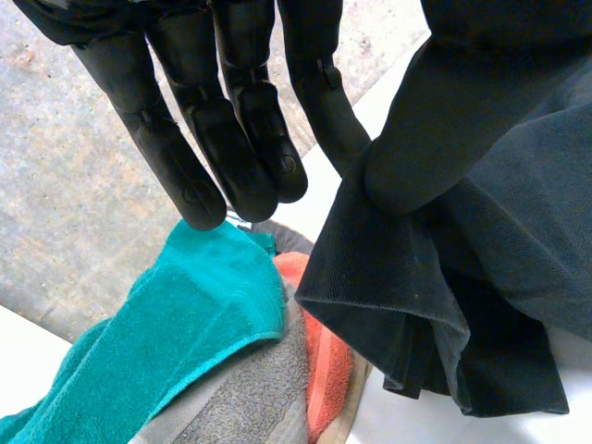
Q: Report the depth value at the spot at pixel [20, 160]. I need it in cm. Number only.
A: 54.4
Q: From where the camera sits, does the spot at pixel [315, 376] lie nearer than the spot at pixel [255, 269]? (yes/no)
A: Yes.
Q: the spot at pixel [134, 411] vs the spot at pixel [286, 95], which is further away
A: spot at pixel [286, 95]
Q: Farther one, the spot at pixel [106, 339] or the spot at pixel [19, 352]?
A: spot at pixel [19, 352]
